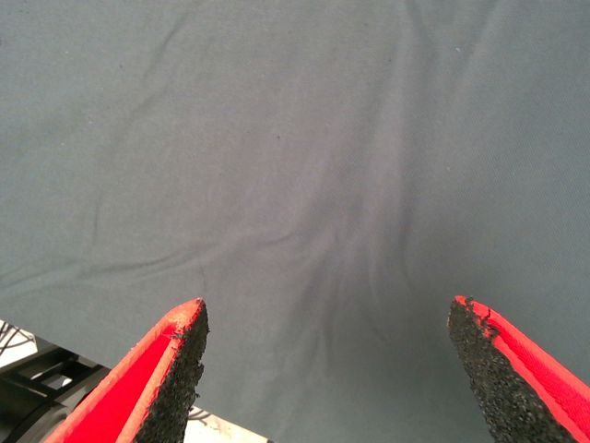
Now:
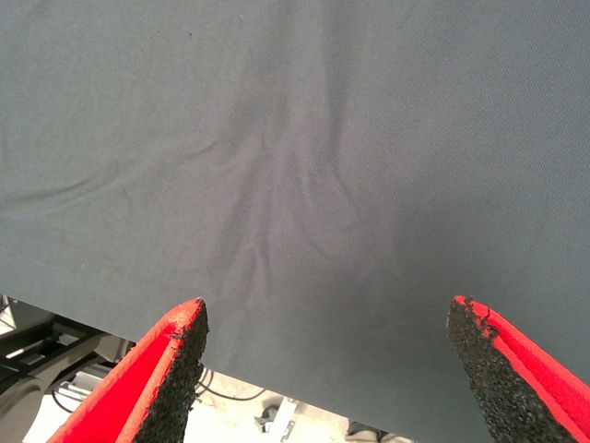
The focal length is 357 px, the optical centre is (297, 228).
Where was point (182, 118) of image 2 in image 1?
[263, 209]
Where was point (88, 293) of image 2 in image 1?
hidden
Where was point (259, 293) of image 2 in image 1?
[319, 370]
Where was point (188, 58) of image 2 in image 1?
[274, 157]
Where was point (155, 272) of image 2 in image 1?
[222, 345]
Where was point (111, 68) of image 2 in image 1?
[201, 161]
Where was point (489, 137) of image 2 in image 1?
[548, 245]
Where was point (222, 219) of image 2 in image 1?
[291, 301]
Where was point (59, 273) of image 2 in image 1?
[131, 339]
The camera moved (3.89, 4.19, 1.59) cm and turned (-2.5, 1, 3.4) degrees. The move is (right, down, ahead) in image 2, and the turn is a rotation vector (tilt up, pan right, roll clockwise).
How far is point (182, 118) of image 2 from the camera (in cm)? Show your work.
Same point in image 1: (263, 209)
Lens distortion: small
With the camera's turn undone = (263, 209) rotated by (2.5, -1, -3.4) degrees = (255, 196)
Shift in y = 196 - 118 = 78 px
Pixels from centre = 196 - 228 = -32 px
Depth = (focal length * move down - pixels from centre * move ahead) / shift = (357 * 4.19 - (-32) * 1.59) / 78 = (1495.83 - (-50.88)) / 78 = 1546.71 / 78 = 19.8 cm
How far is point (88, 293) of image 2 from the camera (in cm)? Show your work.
Same point in image 1: hidden, so can't triangulate
Depth by eye ≈ 22.6 cm
